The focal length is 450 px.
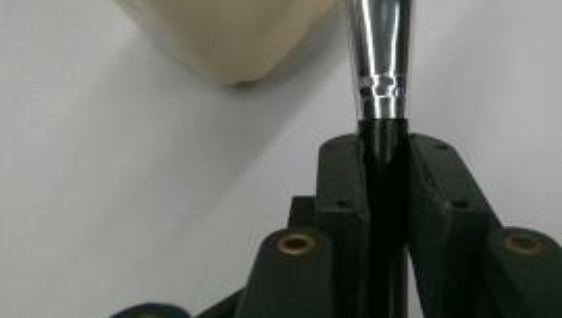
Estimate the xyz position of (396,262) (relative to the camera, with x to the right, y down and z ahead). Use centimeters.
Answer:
(2.3, 2.1, 8.9)

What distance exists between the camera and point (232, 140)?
0.624ft

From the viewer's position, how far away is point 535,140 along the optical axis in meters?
0.159

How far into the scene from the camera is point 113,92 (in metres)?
0.214

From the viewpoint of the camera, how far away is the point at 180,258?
0.176 m

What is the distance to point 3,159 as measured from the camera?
8.42 inches

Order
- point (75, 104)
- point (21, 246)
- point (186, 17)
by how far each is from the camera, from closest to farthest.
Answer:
point (186, 17) → point (21, 246) → point (75, 104)

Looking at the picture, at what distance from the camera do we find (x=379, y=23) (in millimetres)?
86

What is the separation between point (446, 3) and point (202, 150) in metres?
0.124

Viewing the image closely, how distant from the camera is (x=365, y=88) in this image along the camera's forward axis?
3.43 inches

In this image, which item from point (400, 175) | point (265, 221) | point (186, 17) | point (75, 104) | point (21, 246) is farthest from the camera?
point (75, 104)

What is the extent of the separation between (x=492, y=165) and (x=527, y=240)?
0.104 meters

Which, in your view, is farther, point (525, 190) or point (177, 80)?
point (177, 80)

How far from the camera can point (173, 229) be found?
18.1 cm

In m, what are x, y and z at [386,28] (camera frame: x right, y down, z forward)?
(0.021, -0.026, 0.086)

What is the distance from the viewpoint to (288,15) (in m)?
0.177

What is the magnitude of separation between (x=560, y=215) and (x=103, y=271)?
0.170m

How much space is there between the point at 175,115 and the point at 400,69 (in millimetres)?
134

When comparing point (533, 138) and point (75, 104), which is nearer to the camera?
point (533, 138)

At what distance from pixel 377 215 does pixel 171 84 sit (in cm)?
14.2

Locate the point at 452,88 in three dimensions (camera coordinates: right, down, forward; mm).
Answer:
(70, -29, 175)

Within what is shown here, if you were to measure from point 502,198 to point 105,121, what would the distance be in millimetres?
168

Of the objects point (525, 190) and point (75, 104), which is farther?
point (75, 104)
